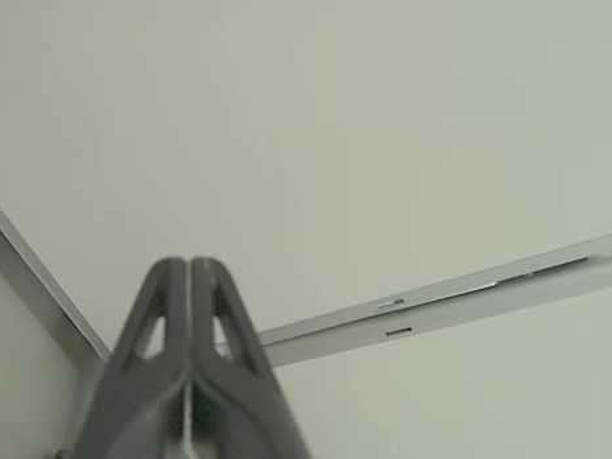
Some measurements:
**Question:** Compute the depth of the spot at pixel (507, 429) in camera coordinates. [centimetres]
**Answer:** The depth is 107.1cm.

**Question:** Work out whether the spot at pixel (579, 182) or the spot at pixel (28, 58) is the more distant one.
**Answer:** The spot at pixel (579, 182) is further away.

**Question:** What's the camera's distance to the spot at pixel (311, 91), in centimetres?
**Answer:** 69.9cm from the camera.

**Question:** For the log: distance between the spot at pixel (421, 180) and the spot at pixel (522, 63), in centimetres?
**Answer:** Estimated: 15.7cm.

